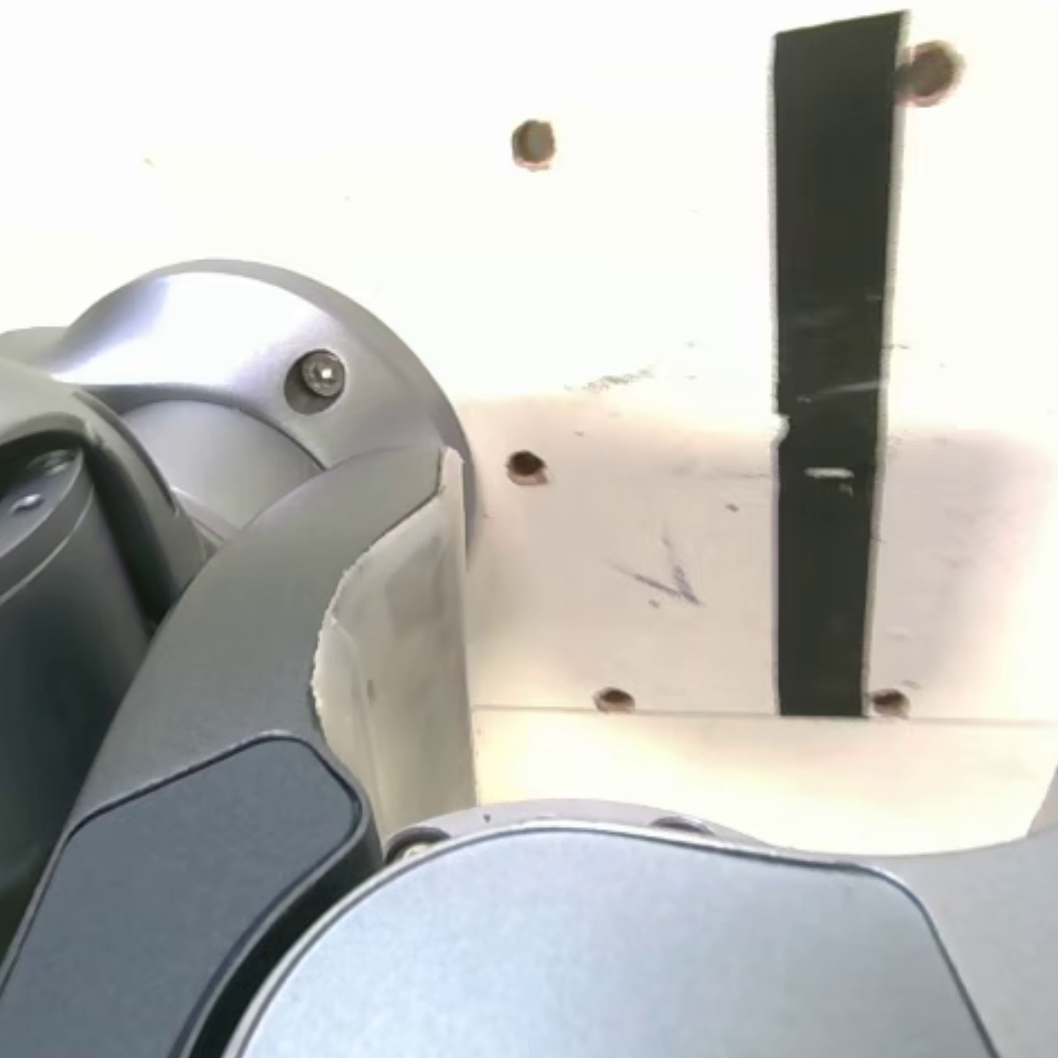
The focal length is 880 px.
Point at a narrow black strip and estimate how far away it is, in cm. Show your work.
Pixel: (835, 336)
Endpoints: (778, 360), (887, 366)
Apparent size = sqrt((887 - 778)**2 + (366 - 360)**2) = 109 px
Physical size ~ 2.0 cm
Depth = focal length * physical size / apparent size = 880 * 2.0 / 109 = 16.1 cm
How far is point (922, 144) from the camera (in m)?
0.144
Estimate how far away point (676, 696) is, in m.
0.221
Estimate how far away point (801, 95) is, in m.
0.144
